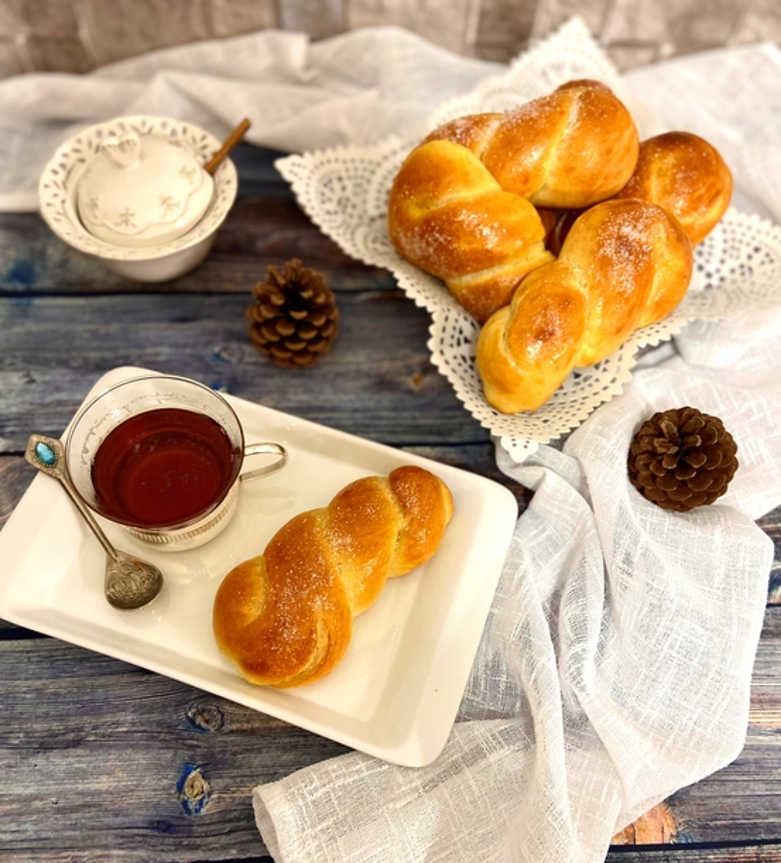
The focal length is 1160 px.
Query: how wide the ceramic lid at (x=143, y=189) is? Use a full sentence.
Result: To grasp the ceramic lid at (x=143, y=189), the gripper must open about 0.082 metres.
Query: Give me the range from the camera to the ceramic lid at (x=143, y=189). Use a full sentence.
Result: The ceramic lid at (x=143, y=189) lies at roughly 0.692 metres from the camera.
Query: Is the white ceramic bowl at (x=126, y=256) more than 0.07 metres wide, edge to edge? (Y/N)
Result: Y
